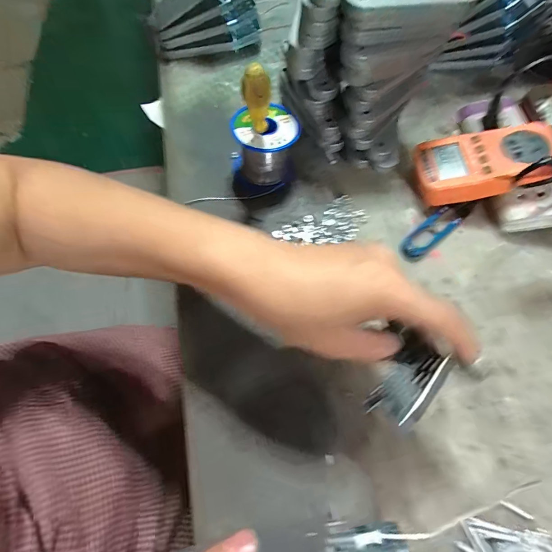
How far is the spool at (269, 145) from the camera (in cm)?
36.6
